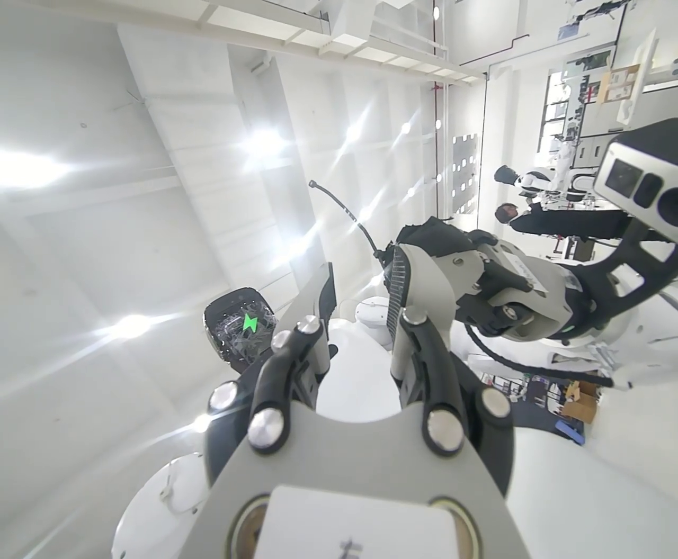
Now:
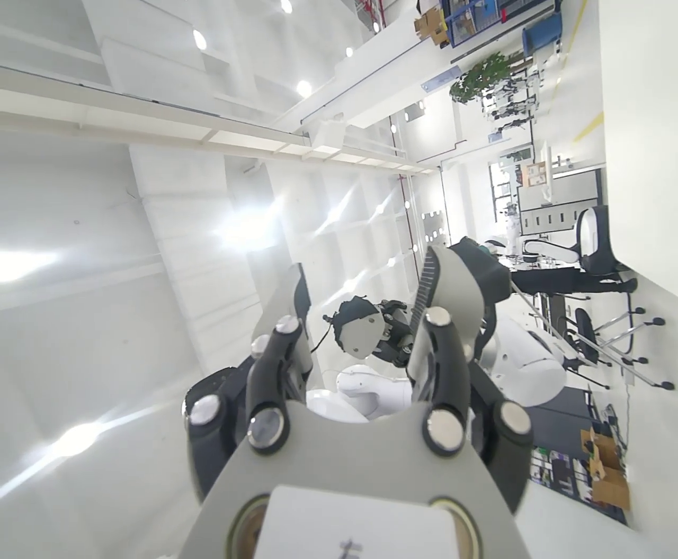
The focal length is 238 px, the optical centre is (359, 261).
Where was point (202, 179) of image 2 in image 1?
[204, 77]
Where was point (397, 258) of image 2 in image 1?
[418, 188]
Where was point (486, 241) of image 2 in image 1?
[528, 172]
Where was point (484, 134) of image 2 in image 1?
[555, 26]
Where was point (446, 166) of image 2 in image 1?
[494, 73]
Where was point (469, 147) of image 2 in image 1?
[529, 46]
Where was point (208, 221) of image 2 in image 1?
[217, 132]
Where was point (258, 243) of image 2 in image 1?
[272, 161]
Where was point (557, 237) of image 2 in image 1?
hidden
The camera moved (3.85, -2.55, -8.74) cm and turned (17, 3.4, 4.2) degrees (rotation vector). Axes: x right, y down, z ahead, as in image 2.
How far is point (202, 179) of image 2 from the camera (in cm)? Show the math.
In image 1: (204, 77)
Lens distortion: small
Without the rotation = (204, 77) rotated by (-17, -3.4, -4.2) degrees = (200, 177)
Disparity in x = 200 - 202 = -2 px, too small to triangulate
Estimated depth ≈ 460.1 cm
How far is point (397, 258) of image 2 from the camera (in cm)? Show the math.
In image 1: (418, 188)
Lens distortion: small
Without the rotation = (418, 188) rotated by (-17, -3.4, -4.2) degrees = (398, 258)
Disparity in x = 398 - 397 = 1 px, too small to triangulate
Estimated depth ≈ 754.3 cm
